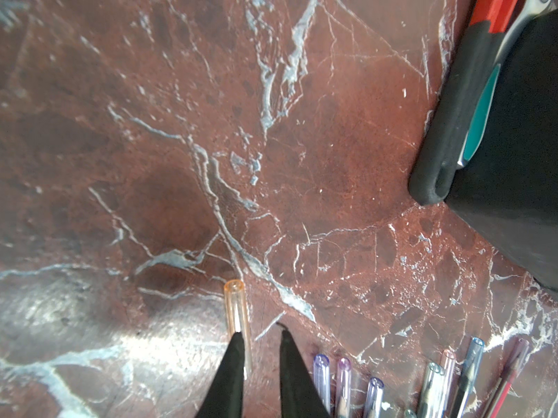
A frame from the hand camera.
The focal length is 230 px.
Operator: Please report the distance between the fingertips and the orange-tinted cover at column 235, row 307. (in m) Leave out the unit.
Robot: 0.025
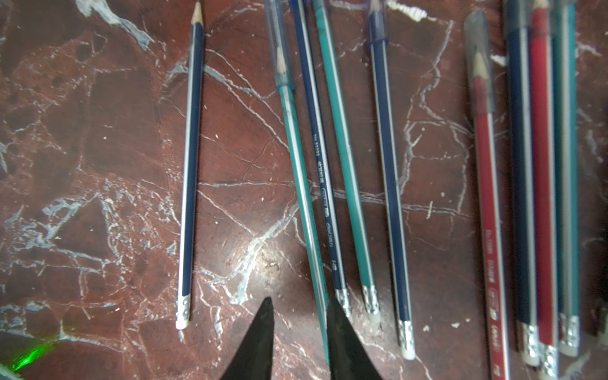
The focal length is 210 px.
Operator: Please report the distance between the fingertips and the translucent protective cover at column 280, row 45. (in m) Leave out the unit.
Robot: 0.125
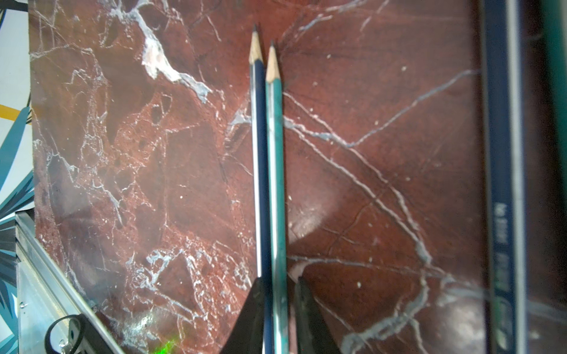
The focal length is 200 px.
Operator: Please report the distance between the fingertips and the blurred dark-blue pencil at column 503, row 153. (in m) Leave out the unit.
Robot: 0.094
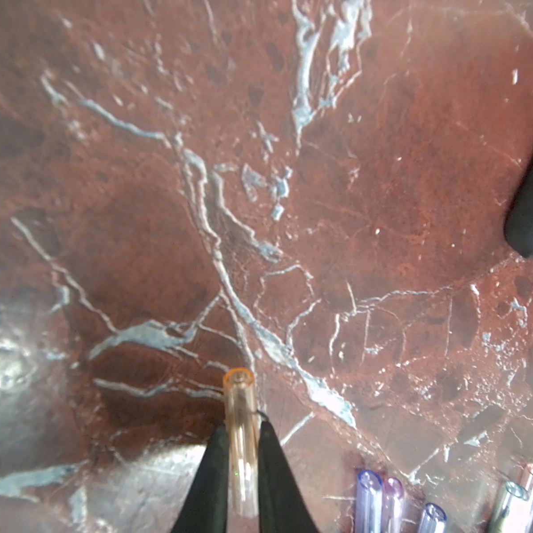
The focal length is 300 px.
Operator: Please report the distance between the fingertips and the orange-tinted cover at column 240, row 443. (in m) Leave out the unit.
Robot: 0.004
